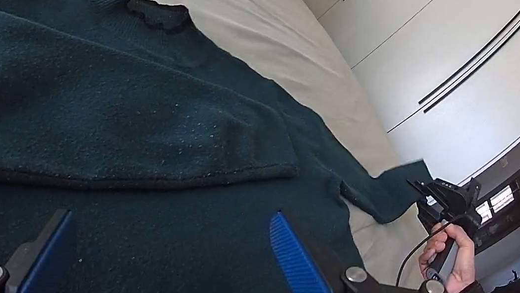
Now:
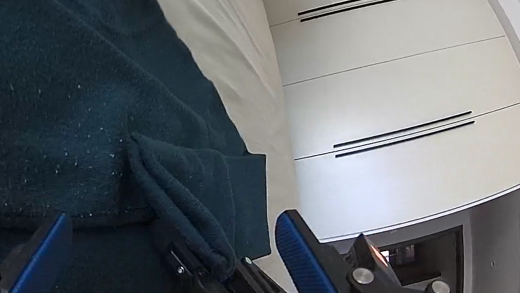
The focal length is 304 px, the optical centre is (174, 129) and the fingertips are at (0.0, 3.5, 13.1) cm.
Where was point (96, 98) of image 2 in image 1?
[189, 109]
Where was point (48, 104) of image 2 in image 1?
[162, 118]
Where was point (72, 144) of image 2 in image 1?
[184, 136]
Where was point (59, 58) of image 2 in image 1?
[159, 91]
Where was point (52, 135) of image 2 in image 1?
[170, 134]
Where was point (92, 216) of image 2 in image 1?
[210, 175]
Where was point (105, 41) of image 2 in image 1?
[182, 74]
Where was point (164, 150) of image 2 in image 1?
[249, 128]
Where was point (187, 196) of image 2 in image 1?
[272, 150]
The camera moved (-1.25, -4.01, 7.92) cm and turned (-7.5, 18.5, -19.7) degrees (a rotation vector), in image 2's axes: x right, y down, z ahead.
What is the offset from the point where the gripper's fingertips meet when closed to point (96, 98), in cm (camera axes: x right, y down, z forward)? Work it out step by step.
Match in image 1: (189, 109)
Lens distortion: small
With the camera's turn undone = (189, 109) rotated by (7.5, -18.5, 19.7) degrees = (103, 57)
Disparity in y = 57 − 98 = -41 px
Pixels from centre = 57 − 129 = -72 px
Depth = (focal length × move down − pixels from centre × move ahead) / disparity = (304 × (-4.01) − (-72) × 7.92) / (-41) = (-1219.04 − (-570.24)) / (-41) = -648.8 / (-41) = 15.8 cm
Right of the camera = (x − centre x) × depth / focal length = (96 − 174) × 15.8 / 304 = -4.1 cm
Down from the camera = (y − centre y) × depth / focal length = (98 − 129) × 15.8 / 304 = -1.6 cm
From the fingertips = (right, down, depth) − fingertips = (-4.1, -1.6, 15.8) − (0.0, 3.5, 13.1) = (-4.1, -5.1, 2.7) cm
Is that point where the fingertips would close? no
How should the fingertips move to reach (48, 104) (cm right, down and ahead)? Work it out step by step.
Match in image 1: (162, 118)
Lens distortion: small
With the camera's turn undone = (162, 118) rotated by (7.5, -18.5, 19.7) degrees = (72, 55)
Disparity in y = 55 − 104 = -49 px
Pixels from centre = 55 − 129 = -74 px
Depth = (focal length × move down − pixels from centre × move ahead) / disparity = (304 × (-4.01) − (-74) × 7.92) / (-49) = (-1219.04 − (-586.08)) / (-49) = -632.96 / (-49) = 12.9 cm
Right of the camera ≈ -5.7 cm
Down from the camera ≈ -1.1 cm
From the fingertips = (right, down, depth) − fingertips = (-5.7, -1.1, 12.9) − (0.0, 3.5, 13.1) = (-5.7, -4.6, -0.2) cm
Is that point where the fingertips would close? no
